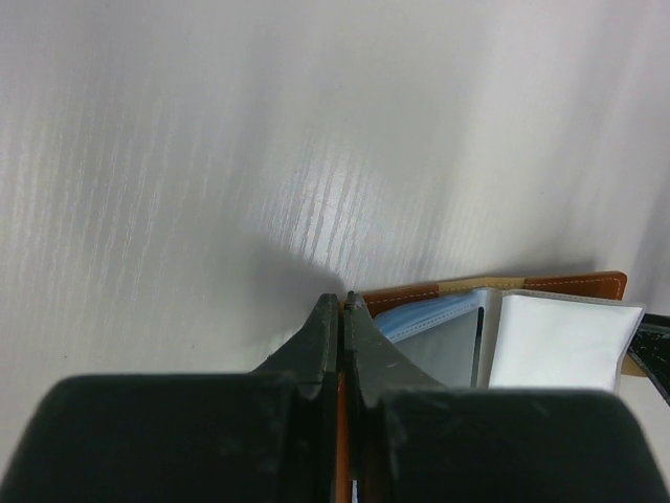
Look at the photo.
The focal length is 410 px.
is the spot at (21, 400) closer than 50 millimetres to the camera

no

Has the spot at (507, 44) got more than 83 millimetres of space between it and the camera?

yes

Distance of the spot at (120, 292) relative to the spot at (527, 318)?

157 millimetres

